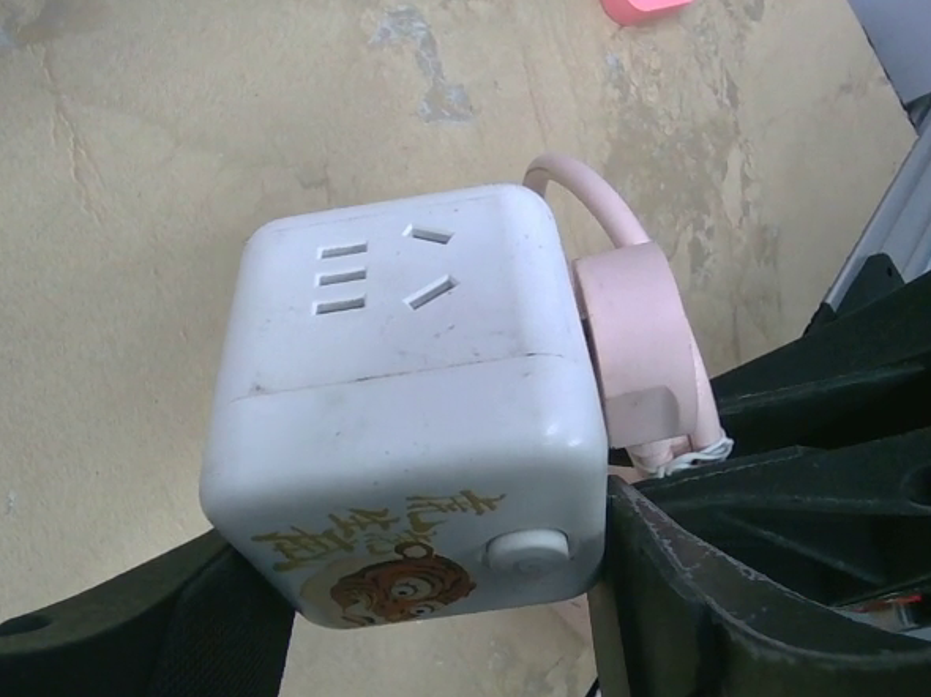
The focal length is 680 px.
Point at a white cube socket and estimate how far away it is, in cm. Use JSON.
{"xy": [403, 475], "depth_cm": 8.8}
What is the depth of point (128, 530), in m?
0.230
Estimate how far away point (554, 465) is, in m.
0.089
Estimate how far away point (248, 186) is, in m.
0.261
